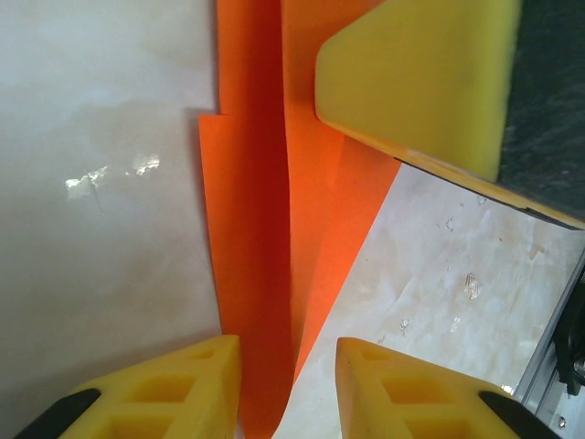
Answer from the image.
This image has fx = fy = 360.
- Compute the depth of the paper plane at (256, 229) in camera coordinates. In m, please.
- About 0.097 m.
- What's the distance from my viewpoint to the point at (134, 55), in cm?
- Around 7.9 cm.
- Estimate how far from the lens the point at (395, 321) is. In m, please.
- Roughly 0.147 m.
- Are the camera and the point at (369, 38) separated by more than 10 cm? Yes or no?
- No
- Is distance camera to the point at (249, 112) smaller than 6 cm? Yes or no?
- No
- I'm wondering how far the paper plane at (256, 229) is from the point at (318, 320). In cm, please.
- I'd say 4.2 cm.
